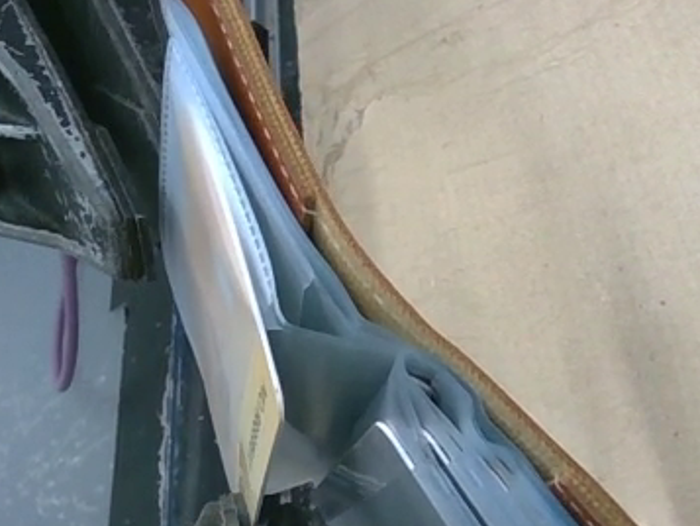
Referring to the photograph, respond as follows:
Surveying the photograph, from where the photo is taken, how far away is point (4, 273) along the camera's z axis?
663 millimetres

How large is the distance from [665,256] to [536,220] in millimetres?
53

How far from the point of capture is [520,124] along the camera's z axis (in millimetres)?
335

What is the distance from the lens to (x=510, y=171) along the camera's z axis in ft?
1.083

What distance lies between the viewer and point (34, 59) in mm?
159

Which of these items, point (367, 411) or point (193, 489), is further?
point (193, 489)

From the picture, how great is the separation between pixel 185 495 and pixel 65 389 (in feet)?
0.533

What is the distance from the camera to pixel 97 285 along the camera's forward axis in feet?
1.738

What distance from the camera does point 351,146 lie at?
409 millimetres

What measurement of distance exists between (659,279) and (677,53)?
0.265 ft

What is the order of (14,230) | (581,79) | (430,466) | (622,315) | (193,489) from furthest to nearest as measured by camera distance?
1. (193,489)
2. (581,79)
3. (622,315)
4. (14,230)
5. (430,466)

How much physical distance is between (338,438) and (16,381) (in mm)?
493

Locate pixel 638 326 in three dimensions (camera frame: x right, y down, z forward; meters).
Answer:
(0.087, 0.020, 0.266)

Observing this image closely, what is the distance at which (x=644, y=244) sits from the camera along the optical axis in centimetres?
27.7

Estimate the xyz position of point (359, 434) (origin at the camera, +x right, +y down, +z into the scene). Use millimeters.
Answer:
(1, 27, 132)

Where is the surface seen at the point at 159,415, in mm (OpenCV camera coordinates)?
(-97, 77, 422)

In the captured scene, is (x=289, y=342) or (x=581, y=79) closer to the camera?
(x=289, y=342)

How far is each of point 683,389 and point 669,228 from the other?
2.06 inches

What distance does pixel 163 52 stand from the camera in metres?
0.171

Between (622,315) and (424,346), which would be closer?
(424,346)

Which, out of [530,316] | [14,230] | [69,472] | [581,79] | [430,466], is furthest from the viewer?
[69,472]

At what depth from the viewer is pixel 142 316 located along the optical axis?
47.3 cm

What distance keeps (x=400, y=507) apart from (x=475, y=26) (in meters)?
0.291
